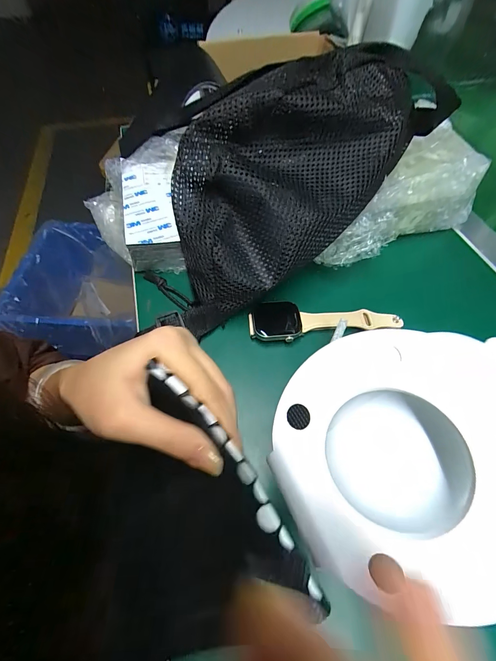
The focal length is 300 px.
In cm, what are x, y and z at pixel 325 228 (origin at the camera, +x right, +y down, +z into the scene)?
(5.9, -7.8, 23.0)

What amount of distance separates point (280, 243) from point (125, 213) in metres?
0.16

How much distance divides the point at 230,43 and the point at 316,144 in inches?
12.45

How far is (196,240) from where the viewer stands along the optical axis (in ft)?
0.71

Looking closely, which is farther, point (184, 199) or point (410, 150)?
point (410, 150)

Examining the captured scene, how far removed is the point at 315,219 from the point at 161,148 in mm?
206

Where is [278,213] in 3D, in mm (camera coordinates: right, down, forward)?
(22, -83, 211)

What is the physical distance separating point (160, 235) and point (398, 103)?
22.0 centimetres

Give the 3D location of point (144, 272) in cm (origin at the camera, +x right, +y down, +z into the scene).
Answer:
(-10.1, -5.7, 29.3)

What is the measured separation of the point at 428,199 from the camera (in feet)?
0.94

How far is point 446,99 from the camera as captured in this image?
272mm

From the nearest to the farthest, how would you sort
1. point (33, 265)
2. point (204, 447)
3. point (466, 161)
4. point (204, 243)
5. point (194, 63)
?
point (204, 447) < point (204, 243) < point (466, 161) < point (194, 63) < point (33, 265)

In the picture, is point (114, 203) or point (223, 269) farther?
point (114, 203)

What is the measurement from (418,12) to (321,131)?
1.080 ft

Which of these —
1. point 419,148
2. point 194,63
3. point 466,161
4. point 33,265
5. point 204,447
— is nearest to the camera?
point 204,447

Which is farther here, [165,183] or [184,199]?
[165,183]

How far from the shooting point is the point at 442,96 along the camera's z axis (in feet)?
0.91

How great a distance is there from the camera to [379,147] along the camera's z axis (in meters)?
0.24

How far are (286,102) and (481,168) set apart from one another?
0.20 metres

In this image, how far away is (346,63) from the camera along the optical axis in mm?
232

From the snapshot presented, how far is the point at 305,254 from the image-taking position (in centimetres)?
23.4

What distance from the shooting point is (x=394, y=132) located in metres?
0.24

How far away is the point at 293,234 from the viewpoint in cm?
22.0
